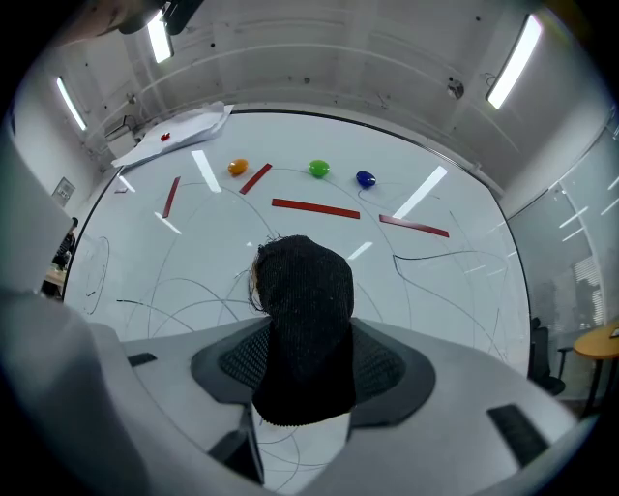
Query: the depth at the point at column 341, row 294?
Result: It's roughly 10.0 centimeters from the lens.
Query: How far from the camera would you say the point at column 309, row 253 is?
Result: Roughly 10.7 centimeters.
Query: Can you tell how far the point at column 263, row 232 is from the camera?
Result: The camera is 14.8 centimeters from the point at column 263, row 232.
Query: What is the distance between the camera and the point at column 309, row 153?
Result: That's 21.3 centimeters.
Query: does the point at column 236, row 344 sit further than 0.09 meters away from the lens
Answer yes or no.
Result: no
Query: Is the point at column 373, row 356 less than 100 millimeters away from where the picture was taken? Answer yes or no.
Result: yes
